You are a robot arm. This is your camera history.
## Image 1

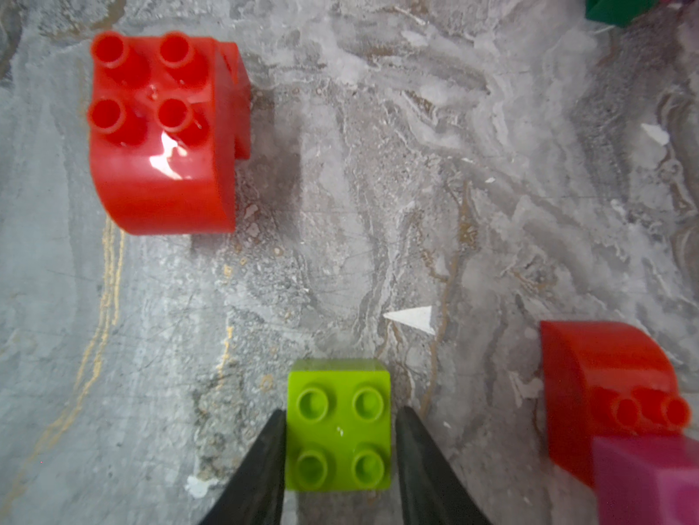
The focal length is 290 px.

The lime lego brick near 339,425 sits 8.9cm from the camera.
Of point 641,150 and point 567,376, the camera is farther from point 641,150.
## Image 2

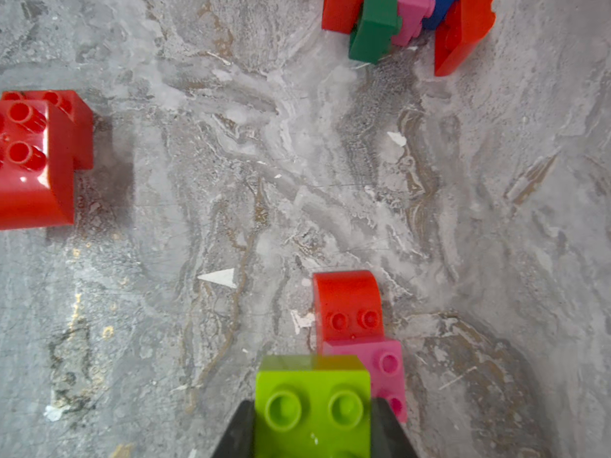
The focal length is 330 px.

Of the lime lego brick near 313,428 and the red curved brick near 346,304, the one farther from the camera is the red curved brick.
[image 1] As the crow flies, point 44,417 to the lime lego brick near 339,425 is 10.4cm.
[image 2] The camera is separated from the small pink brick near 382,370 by 14.2cm.
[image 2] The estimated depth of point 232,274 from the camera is 17.8cm.
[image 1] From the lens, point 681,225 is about 12.5cm away.
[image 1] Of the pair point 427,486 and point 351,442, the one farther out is point 351,442.
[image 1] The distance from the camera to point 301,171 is 11.6cm.
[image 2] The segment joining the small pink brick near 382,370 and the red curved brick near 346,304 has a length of 3.2cm.
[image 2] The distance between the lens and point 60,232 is 17.1cm.
